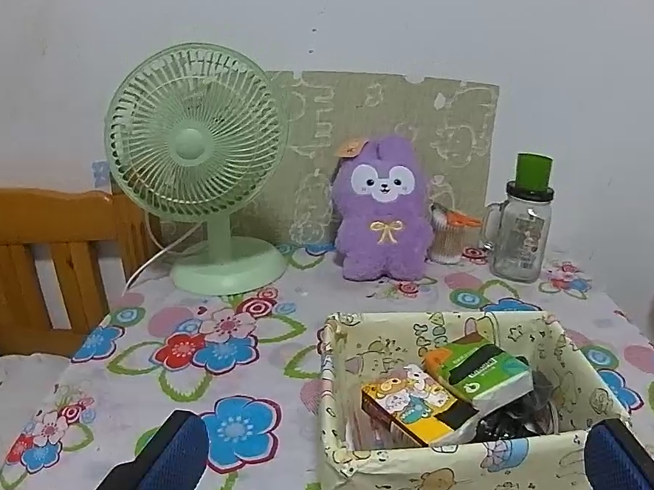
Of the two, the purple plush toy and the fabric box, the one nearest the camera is the fabric box.
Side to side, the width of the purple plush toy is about 126 millimetres.
